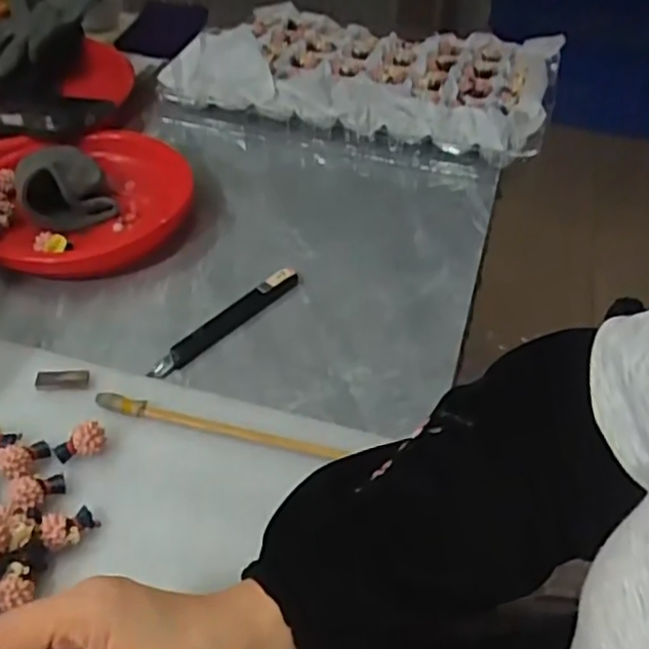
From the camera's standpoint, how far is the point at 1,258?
1.720 ft

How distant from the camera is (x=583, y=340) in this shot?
0.37m

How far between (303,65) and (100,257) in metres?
0.38

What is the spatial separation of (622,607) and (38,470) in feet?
1.05

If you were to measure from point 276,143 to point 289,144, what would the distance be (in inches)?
0.62

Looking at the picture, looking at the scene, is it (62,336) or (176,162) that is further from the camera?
(176,162)

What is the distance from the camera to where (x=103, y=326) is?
0.51 metres

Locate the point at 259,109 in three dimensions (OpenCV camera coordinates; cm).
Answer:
(-6.7, -22.3, 71.1)

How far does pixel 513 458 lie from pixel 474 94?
0.48 metres

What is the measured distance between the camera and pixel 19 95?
78.9 cm

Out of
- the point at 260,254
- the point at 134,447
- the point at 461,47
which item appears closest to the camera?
the point at 134,447

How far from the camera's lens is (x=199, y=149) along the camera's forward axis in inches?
28.10

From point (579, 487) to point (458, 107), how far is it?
0.45 m

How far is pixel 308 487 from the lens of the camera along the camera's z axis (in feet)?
1.19

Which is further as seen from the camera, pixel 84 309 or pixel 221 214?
pixel 221 214

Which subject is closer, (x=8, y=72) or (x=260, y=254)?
(x=260, y=254)

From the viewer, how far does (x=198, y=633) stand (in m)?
0.28

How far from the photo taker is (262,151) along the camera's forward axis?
2.333ft

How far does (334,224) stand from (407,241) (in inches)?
2.73

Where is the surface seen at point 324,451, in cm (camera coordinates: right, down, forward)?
(0.0, 7.8, 42.7)

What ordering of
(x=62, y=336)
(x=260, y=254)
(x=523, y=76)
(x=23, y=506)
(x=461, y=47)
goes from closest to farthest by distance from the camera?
1. (x=23, y=506)
2. (x=62, y=336)
3. (x=260, y=254)
4. (x=523, y=76)
5. (x=461, y=47)

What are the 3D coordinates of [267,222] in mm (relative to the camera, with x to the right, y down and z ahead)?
(-50, -89, 607)

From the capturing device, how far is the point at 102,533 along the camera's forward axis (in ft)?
1.27
